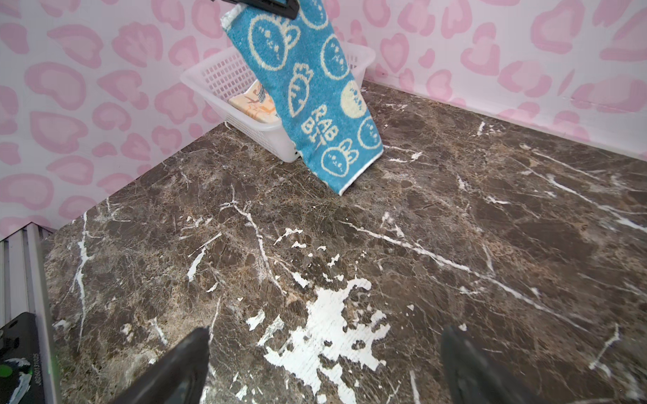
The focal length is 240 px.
**Please tell me the depth of the spot at 509,145 as seen from the camera. [millimetres] Return JSON.**
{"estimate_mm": 381}

**Check the photo: how much farther is the spot at 95,192 than the spot at 288,262 in millimetres? Return JSON.**
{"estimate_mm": 189}

**Compare the depth of the spot at 220,85 and the spot at 450,351. Which is farther? Return JSON.**
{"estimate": "spot at 220,85"}

